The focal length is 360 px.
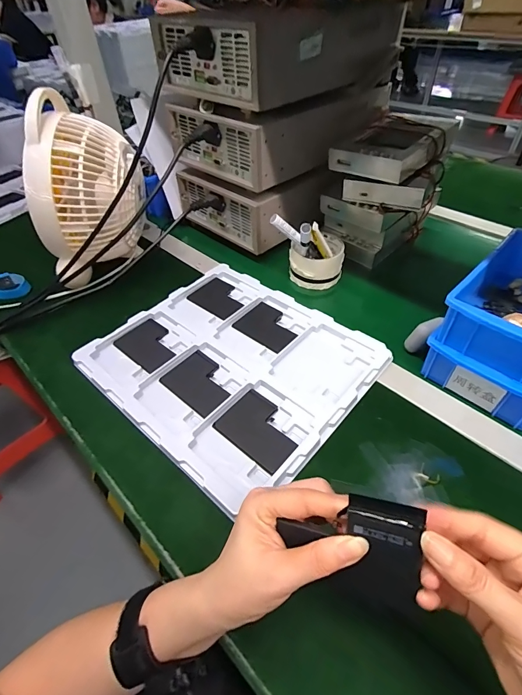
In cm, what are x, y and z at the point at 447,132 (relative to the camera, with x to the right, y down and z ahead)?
(28.7, -33.2, 55.4)

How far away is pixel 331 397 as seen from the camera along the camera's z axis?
1.379 feet

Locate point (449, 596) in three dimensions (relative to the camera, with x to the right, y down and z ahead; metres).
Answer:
(0.117, 0.155, 0.223)

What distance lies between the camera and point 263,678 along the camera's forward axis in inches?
10.25

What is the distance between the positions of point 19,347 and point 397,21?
760mm

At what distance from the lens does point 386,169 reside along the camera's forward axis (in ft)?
2.055

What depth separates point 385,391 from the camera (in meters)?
0.431

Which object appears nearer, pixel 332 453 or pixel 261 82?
pixel 332 453

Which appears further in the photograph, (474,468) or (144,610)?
(474,468)

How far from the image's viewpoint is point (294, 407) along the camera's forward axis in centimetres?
41.0

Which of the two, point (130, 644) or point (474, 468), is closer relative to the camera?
point (130, 644)

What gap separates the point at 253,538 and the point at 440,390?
1.007 feet

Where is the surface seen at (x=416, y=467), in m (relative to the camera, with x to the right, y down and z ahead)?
(0.159, 0.123, 0.366)

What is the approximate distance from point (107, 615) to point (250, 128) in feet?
1.873

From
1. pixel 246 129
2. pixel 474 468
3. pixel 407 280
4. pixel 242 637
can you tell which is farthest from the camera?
pixel 407 280

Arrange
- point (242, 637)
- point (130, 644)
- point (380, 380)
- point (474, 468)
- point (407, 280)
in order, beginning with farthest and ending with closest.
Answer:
1. point (407, 280)
2. point (380, 380)
3. point (474, 468)
4. point (242, 637)
5. point (130, 644)

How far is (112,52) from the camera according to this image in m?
1.170

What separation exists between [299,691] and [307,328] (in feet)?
1.200

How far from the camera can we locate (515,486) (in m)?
0.355

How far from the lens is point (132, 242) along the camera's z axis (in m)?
0.590

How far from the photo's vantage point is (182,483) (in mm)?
358

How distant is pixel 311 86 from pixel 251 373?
17.06 inches
